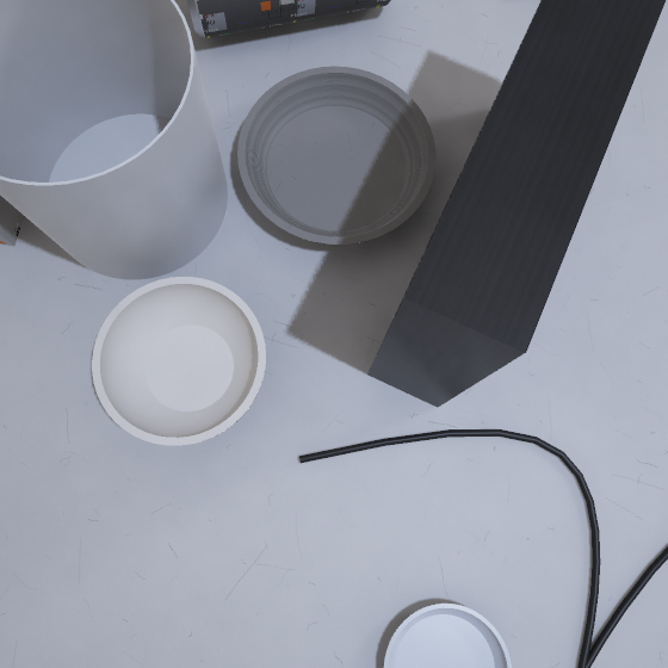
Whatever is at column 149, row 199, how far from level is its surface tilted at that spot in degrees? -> 89
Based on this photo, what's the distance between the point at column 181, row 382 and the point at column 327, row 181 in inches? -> 5.5
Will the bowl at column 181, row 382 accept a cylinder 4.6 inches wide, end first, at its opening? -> no
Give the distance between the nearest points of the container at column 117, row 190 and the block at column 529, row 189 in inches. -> 4.3
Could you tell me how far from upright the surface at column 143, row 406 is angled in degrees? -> 43
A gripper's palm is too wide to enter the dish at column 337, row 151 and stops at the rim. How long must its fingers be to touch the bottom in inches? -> 0.6
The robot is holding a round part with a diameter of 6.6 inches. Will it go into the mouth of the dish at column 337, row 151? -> no
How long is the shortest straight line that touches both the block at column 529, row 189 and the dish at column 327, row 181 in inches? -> 0.5
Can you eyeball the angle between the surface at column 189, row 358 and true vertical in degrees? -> 90
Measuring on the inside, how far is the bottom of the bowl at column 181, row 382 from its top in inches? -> 1.0
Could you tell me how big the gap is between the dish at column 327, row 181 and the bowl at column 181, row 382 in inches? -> 1.8
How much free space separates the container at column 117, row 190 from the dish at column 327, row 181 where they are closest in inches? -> 0.3
